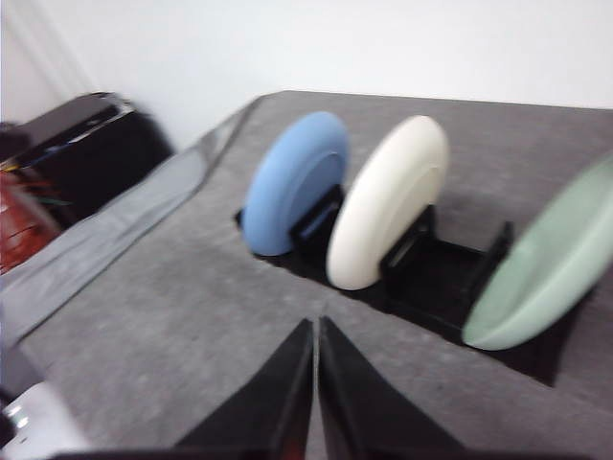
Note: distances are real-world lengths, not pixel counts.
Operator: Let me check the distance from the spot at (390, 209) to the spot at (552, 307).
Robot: 15.2 cm
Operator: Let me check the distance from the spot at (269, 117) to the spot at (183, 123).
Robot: 71.9 cm
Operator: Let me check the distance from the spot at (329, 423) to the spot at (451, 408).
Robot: 33.1 cm
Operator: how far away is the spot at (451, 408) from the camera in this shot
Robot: 38.5 cm
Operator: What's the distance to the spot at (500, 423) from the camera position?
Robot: 36.4 cm
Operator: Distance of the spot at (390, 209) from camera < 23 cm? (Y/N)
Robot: N
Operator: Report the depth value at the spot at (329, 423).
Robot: 9.8 cm
